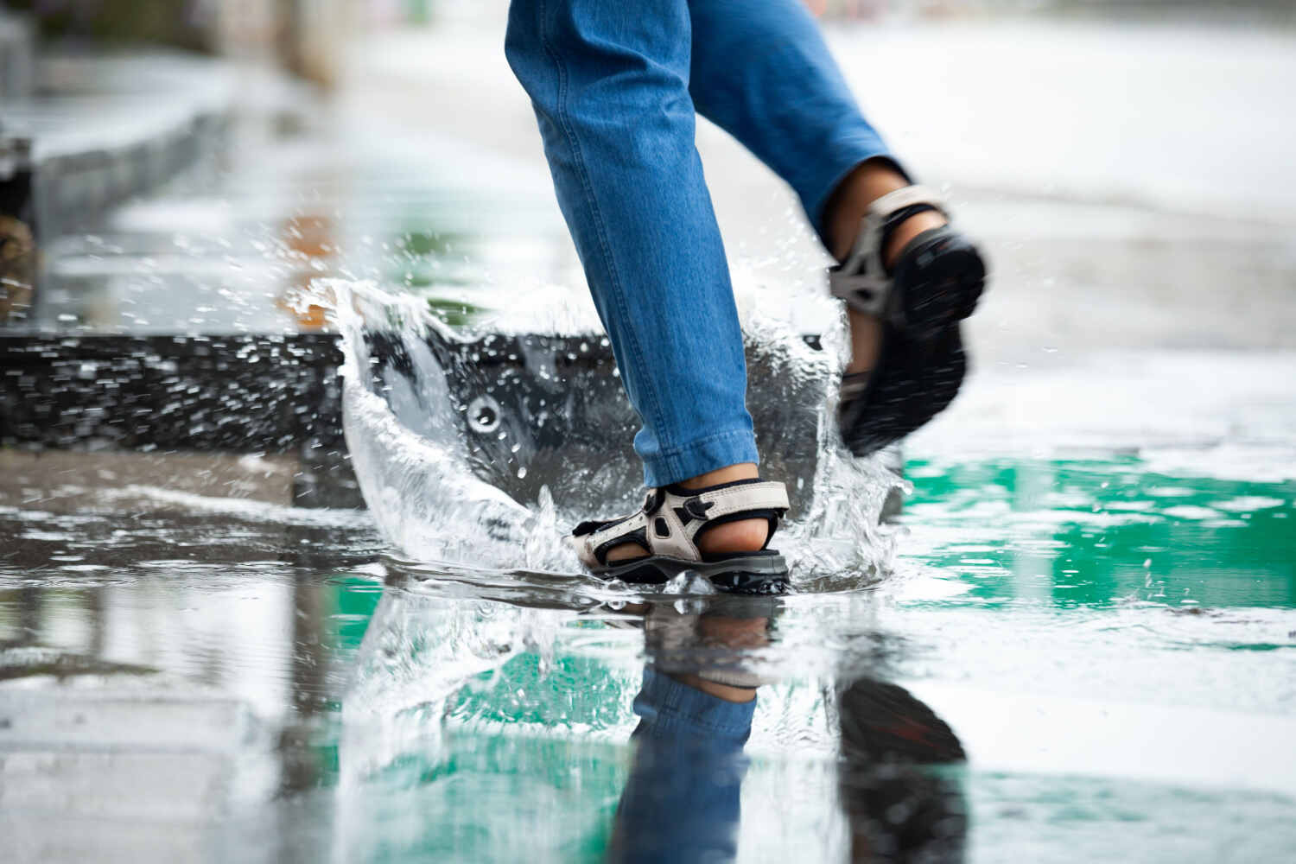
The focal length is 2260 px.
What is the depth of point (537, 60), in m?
2.604
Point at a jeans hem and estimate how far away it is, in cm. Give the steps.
Position in the image: (700, 457)
Edges: (644, 474), (754, 441)
Apparent span = √((754 − 644)² + (474 − 441)²) = 115 px
Actual span ≈ 13.0 cm
Depth = focal length × actual span ÷ apparent span = 2260 × 13.0 ÷ 115 = 255.5 cm
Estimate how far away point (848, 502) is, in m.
2.878
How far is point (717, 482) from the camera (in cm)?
255.9
